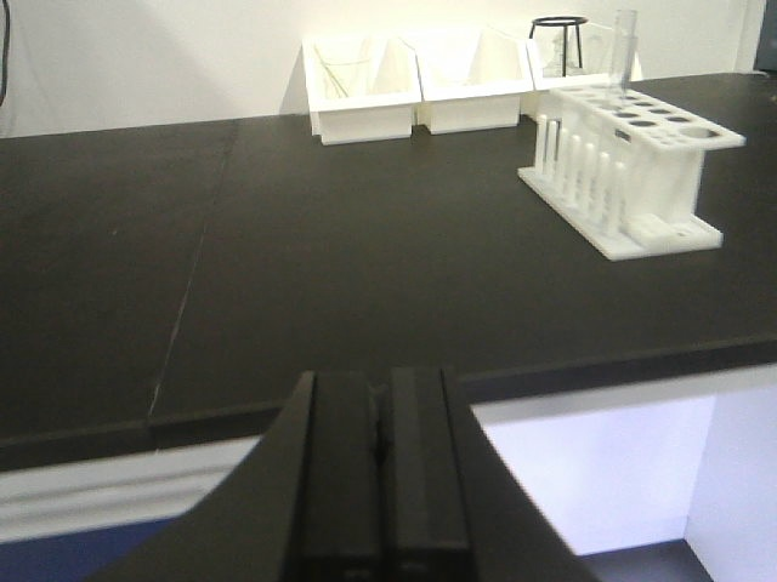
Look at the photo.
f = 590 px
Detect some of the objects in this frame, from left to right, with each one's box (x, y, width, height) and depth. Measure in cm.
- white plastic bin: [304, 35, 117, 109]; 98.4 cm
- white plastic bin: [402, 28, 131, 105]; 102.6 cm
- white test tube rack: [518, 86, 227, 175]; 51.5 cm

